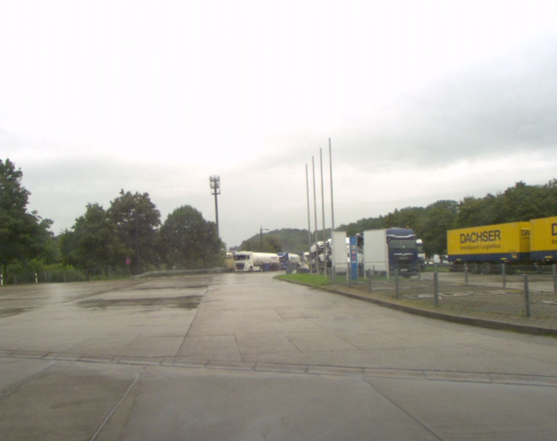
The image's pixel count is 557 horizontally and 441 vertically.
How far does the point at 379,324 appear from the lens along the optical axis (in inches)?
417

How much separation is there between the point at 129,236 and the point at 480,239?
42.3 m

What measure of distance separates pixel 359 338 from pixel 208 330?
3.54 m

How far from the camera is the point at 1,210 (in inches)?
1535

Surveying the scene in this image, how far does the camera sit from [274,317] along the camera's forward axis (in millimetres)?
12026

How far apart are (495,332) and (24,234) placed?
45.4 metres

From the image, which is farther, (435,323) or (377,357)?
(435,323)

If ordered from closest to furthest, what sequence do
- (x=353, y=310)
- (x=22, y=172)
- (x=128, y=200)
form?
(x=353, y=310) → (x=22, y=172) → (x=128, y=200)

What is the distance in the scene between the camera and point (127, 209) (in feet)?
189

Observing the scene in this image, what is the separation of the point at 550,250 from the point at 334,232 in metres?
14.3

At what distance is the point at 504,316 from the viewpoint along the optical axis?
10.2 m

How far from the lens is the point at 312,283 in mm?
24841

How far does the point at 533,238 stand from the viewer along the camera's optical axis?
103 feet

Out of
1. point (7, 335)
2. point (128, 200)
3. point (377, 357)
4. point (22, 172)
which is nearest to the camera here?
point (377, 357)

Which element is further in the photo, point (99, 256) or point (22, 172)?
point (99, 256)

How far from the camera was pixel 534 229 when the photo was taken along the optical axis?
31561 millimetres

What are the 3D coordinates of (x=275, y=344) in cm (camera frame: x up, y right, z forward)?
(-246, -8, 808)

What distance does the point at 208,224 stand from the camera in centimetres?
6567

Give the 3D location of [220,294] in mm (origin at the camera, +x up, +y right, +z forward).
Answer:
(-3806, -3068, 21114)

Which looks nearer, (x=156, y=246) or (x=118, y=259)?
(x=118, y=259)

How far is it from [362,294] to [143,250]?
46.5 m

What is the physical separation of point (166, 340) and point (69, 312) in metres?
7.38

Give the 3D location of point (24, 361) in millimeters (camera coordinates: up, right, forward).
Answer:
(-2475, -4502, 6706)
